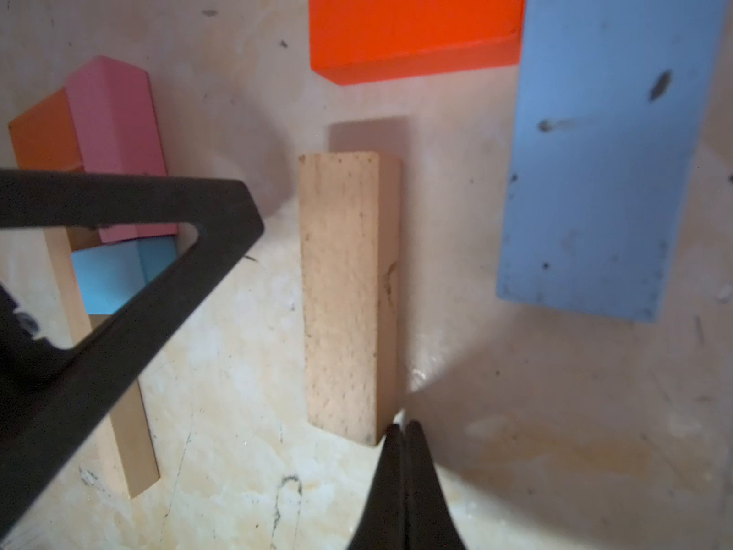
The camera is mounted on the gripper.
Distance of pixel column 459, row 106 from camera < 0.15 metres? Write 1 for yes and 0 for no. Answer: 1
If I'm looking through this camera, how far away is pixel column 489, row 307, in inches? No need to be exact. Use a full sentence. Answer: Pixel column 489, row 307 has a depth from the camera of 3 inches.
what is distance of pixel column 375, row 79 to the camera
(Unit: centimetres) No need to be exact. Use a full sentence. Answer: Pixel column 375, row 79 is at a depth of 8 centimetres.
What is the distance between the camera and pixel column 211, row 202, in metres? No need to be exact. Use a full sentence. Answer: From where the picture was taken, pixel column 211, row 202 is about 0.08 metres away.
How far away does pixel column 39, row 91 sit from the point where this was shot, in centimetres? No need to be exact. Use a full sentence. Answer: In camera coordinates, pixel column 39, row 91 has a depth of 17 centimetres.
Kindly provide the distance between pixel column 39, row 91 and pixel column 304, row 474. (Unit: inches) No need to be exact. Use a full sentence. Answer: Taking depth into account, pixel column 39, row 91 and pixel column 304, row 474 are 9 inches apart.
